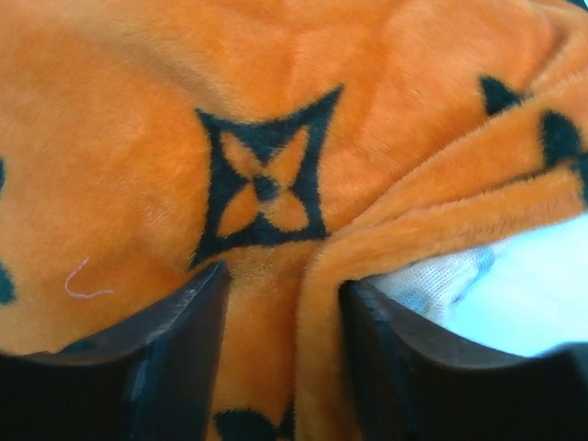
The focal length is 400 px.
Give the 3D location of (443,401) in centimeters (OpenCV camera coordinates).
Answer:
(2.0, 2.4, 5.3)

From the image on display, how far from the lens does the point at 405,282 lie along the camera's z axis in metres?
0.12

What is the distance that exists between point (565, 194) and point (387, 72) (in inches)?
2.69

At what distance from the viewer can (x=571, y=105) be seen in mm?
126

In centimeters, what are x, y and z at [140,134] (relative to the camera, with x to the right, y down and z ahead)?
(-5.2, -2.9, 13.4)

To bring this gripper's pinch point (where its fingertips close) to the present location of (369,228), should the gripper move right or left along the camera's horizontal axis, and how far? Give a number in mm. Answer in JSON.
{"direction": "right", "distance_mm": 29}

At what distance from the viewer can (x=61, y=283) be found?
12.5 cm

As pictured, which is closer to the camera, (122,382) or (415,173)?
(122,382)

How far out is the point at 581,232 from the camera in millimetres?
129

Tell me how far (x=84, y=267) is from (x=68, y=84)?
0.07m

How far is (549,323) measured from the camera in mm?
129

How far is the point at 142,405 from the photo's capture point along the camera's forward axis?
0.207ft

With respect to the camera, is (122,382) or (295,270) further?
(295,270)

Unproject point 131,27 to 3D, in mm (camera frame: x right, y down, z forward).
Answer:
(-56, -66, 134)

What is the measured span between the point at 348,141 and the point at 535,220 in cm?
6.3

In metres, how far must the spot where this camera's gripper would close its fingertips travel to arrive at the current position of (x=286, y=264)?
0.02

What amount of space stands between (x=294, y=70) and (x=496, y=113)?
68mm

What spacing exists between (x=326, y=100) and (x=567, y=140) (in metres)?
0.08

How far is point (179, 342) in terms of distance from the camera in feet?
0.28

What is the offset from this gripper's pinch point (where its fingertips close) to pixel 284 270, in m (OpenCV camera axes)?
(0.002, -0.003, -0.020)

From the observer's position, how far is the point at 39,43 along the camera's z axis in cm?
14.1

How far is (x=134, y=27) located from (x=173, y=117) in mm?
33

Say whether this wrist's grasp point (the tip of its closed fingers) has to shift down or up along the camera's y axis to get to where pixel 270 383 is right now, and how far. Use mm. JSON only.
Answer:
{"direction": "down", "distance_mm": 33}

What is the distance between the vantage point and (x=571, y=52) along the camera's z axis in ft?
0.43
